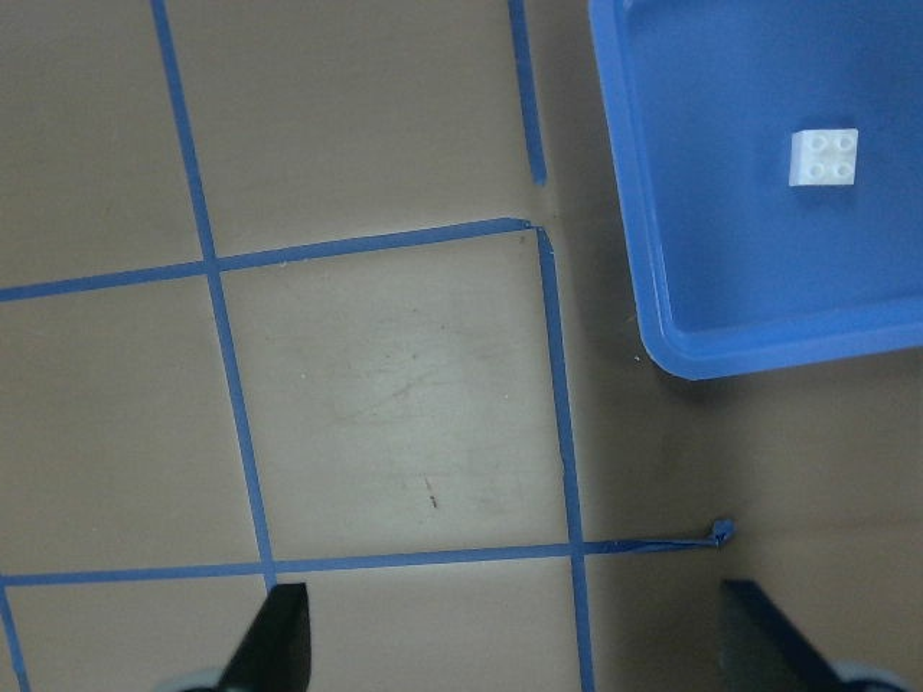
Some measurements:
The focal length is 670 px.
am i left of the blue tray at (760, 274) yes
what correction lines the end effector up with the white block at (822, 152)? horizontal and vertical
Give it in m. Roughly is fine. right by 0.20 and up by 0.15
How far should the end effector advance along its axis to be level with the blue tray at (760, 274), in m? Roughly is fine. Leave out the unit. 0.29
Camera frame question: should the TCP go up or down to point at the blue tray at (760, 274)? up
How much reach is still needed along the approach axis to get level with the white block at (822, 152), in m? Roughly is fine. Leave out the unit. 0.27
